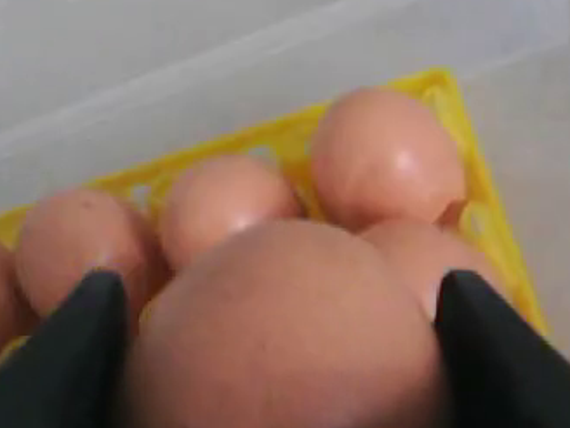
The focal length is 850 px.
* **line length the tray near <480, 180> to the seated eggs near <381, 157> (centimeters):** 4.2
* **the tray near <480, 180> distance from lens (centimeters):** 24.8
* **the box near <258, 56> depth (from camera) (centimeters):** 28.3
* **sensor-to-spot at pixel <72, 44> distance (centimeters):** 42.8
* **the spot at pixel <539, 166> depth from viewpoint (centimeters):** 28.2
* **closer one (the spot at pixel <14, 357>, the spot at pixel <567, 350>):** spot at pixel <14, 357>
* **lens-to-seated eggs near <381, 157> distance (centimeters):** 22.2
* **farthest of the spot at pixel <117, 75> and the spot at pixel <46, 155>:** spot at pixel <117, 75>
